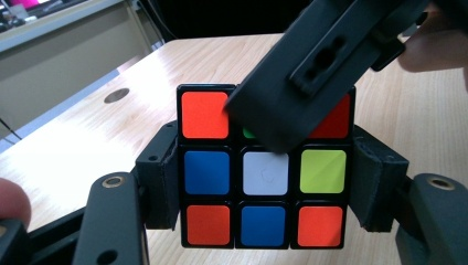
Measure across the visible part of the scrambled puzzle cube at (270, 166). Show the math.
Real size ≈ 5.8 cm
Edges: (179, 166), (349, 166)
Size in pixels = 349 - 179 = 170 px
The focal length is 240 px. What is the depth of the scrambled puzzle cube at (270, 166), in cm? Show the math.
Distance = focal length · real size / size in pixels = 240 · 5.8 / 170 = 8.2 cm
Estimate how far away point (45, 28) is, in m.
1.26
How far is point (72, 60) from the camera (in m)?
1.41
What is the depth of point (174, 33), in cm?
131.0
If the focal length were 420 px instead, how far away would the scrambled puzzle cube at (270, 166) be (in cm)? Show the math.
Distance = focal length · real size / size in pixels = 420 · 5.8 / 170 = 14.3 cm
